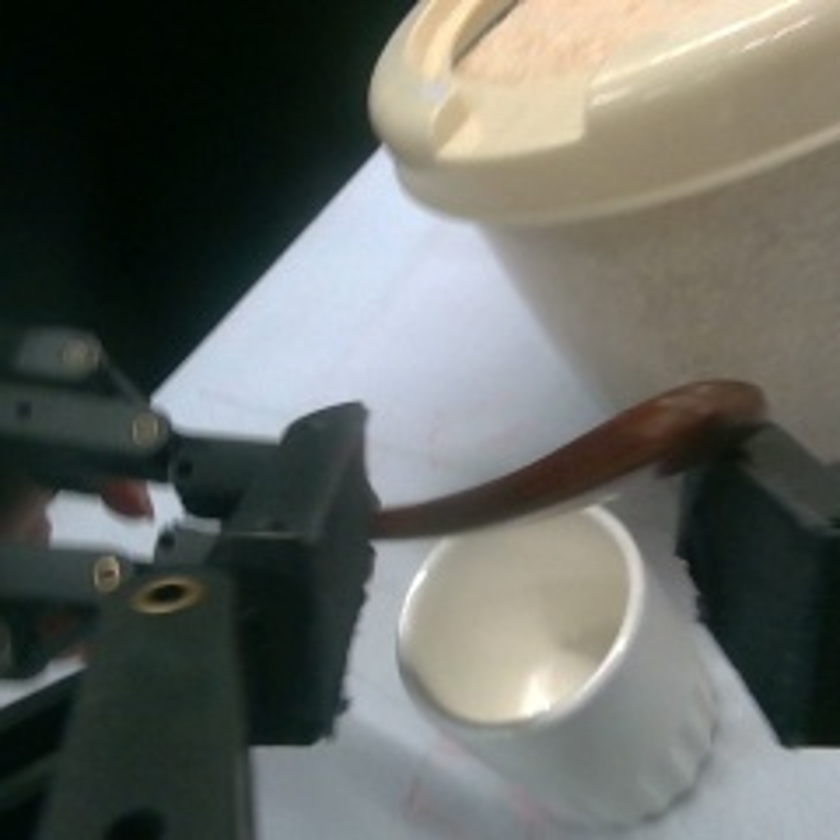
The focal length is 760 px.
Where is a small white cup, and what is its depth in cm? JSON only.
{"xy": [547, 645], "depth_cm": 22.4}
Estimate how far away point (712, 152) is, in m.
0.137
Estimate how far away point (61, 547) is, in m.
0.136
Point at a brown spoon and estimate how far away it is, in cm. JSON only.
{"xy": [684, 428], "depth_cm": 8.1}
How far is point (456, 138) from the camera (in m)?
0.171
